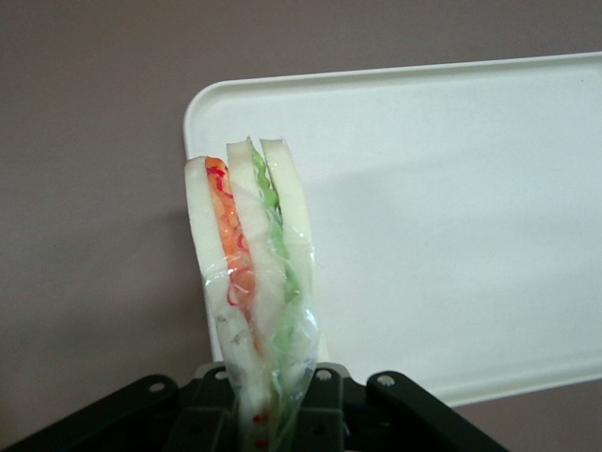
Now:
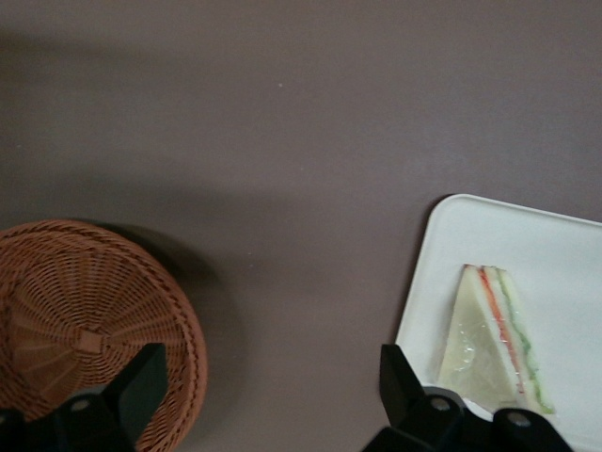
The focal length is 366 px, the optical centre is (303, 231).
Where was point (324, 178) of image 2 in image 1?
[19, 130]
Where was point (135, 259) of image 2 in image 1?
out of view
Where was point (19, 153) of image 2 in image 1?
out of view
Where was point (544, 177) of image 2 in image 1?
[317, 40]
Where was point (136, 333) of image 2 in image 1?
out of view
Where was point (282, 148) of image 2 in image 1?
out of view
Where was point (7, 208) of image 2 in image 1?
out of view
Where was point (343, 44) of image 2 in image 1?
out of view
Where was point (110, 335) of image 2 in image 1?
out of view
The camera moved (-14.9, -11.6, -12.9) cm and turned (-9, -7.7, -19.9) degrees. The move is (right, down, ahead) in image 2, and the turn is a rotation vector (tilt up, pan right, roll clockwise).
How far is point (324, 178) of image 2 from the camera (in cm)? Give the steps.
Same point in image 1: (19, 130)
Lens distortion: small
Corrected for the turn = (19, 130) rotated by (9, 7.7, 19.9) degrees = (131, -7)
Parallax in x = 131 - 324 = -193 px
Pixels from centre = 131 - 303 = -172 px
Depth = (focal length · move right - pixels from centre · move ahead) / parallax = (366 · (-14.9) - (-172) · (-12.9)) / (-193) = (-5453.4 - 2218.8) / (-193) = -7672.2 / (-193) = 39.8 cm
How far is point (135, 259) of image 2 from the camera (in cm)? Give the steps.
Same point in image 1: out of view, so can't triangulate
Depth ≈ 35.9 cm
